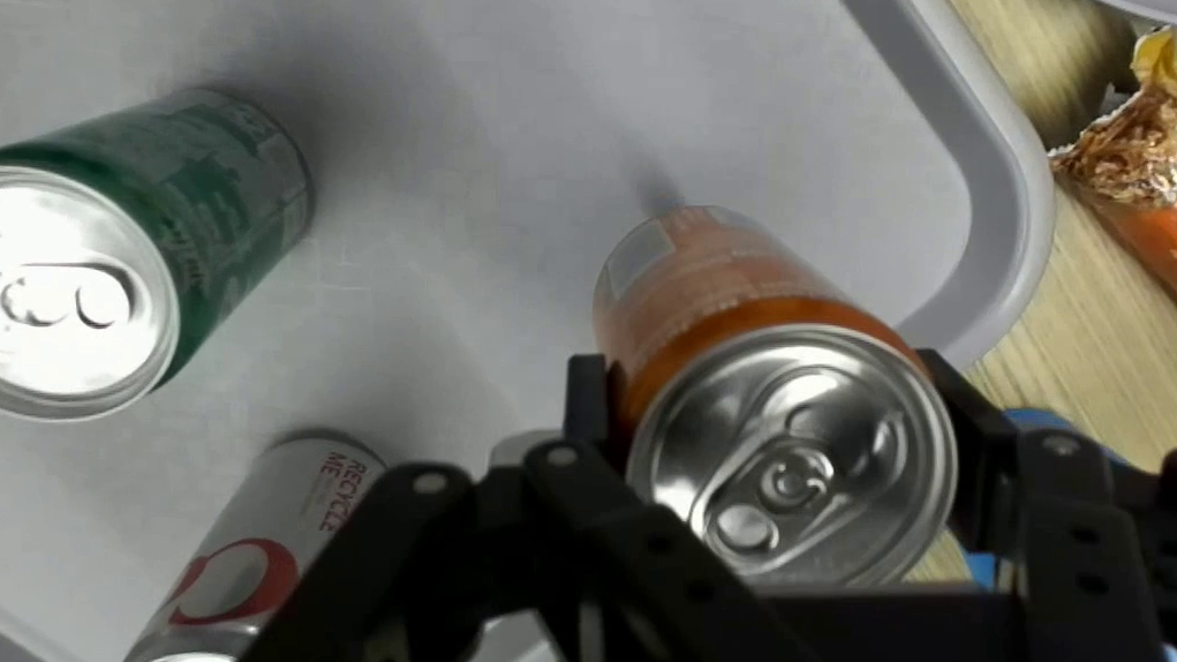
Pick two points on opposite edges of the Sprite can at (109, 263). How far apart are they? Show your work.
Actual size: about 5.7 cm
Edges: (68, 127), (149, 392)
Size in the image = sqrt((149 - 68)^2 + (392 - 127)^2) = 277 px
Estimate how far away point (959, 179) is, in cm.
27.1
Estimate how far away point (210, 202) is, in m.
0.187
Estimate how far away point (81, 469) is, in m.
0.297
